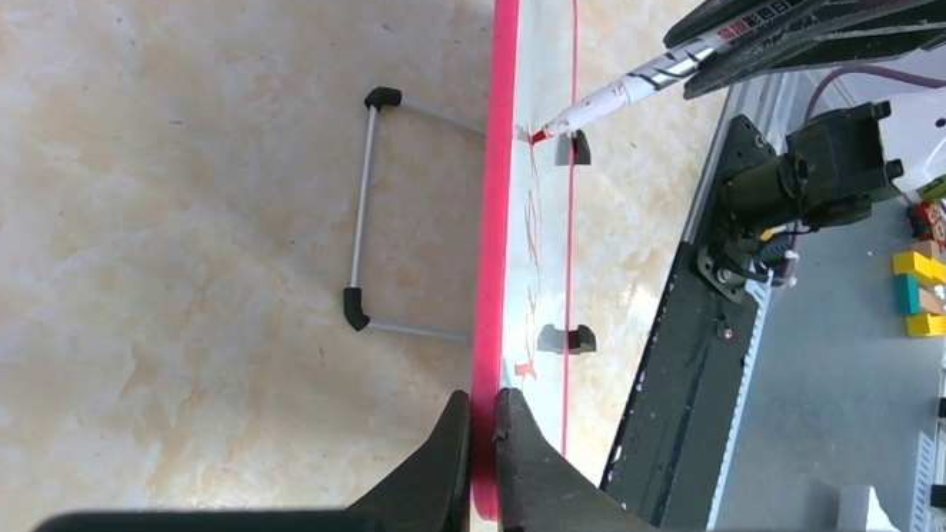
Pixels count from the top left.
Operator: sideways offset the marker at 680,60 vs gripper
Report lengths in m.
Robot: Close to 0.061 metres right.
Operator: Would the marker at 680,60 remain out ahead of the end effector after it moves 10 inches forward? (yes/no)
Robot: no
